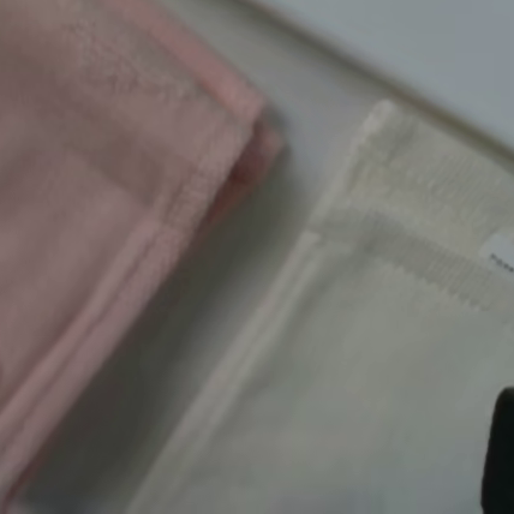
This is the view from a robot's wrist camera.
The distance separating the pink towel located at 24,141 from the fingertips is 8.4 centimeters.
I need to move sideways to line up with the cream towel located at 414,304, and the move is 5.4 centimeters right.
